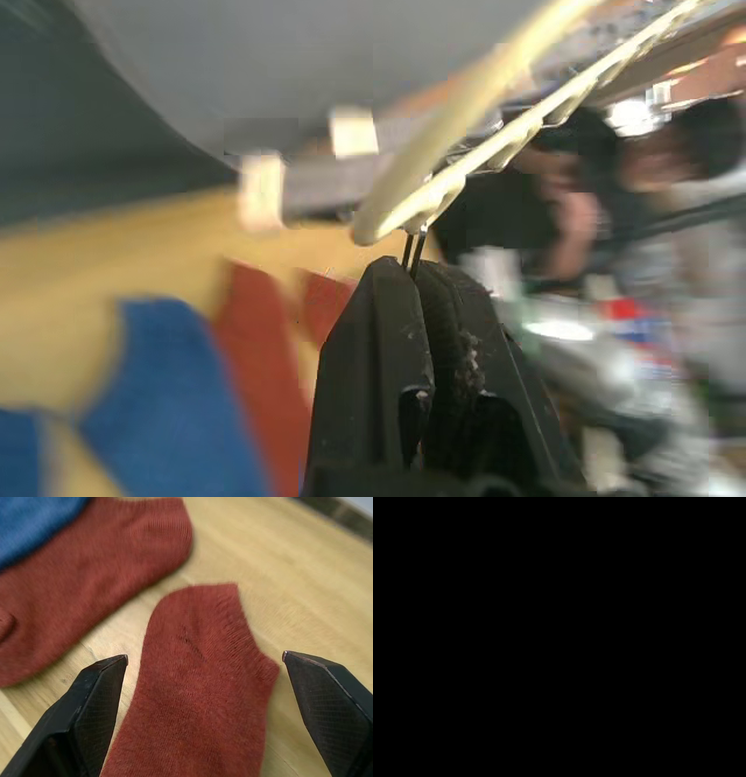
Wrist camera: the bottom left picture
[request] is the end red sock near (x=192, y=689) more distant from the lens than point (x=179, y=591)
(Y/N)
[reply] N.
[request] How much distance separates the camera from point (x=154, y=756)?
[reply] About 11.3 cm.
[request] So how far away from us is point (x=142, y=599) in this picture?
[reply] About 16.3 cm.
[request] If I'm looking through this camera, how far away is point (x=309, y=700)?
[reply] About 8.3 cm.
